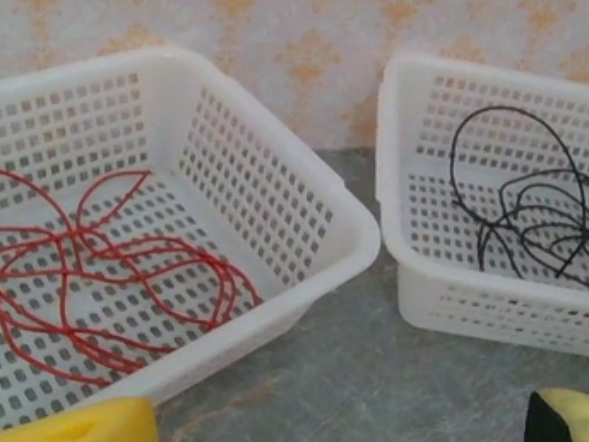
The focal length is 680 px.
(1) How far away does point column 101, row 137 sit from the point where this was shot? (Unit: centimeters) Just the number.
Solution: 53.8
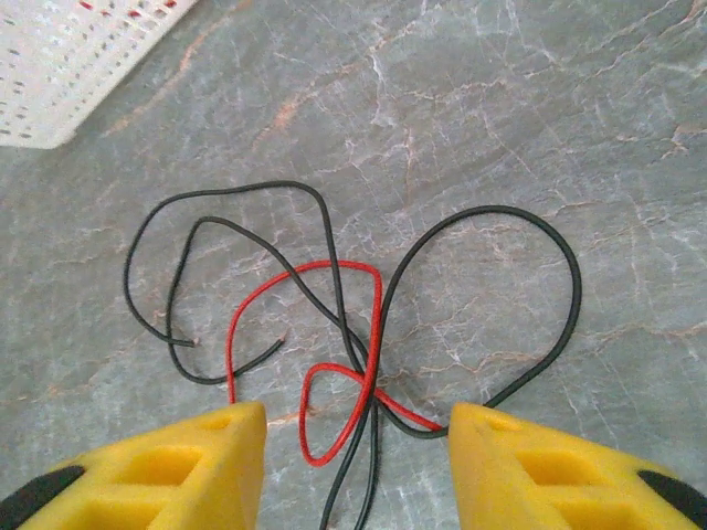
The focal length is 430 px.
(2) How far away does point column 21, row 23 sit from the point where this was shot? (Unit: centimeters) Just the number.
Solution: 24.8
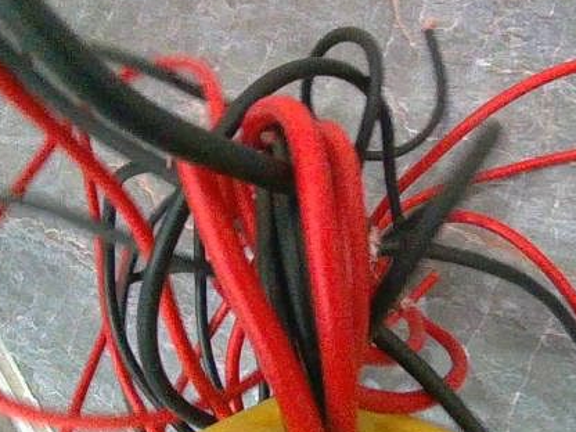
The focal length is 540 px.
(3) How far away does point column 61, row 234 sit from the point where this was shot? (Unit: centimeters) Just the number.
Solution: 26.6
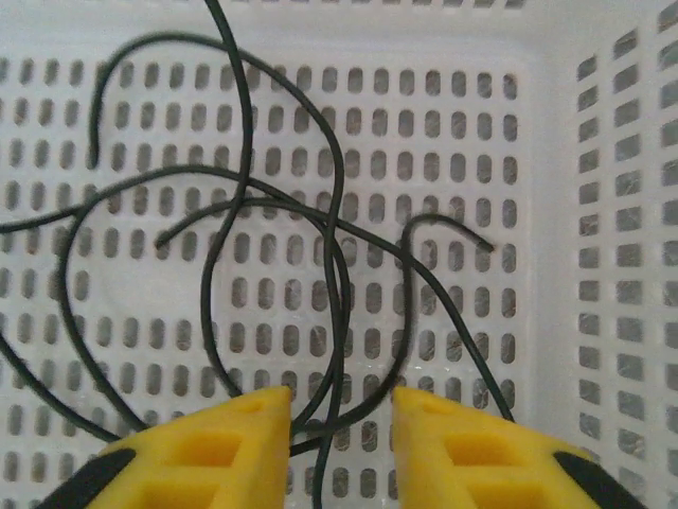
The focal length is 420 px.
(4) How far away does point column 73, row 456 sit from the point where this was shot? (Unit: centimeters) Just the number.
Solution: 14.3
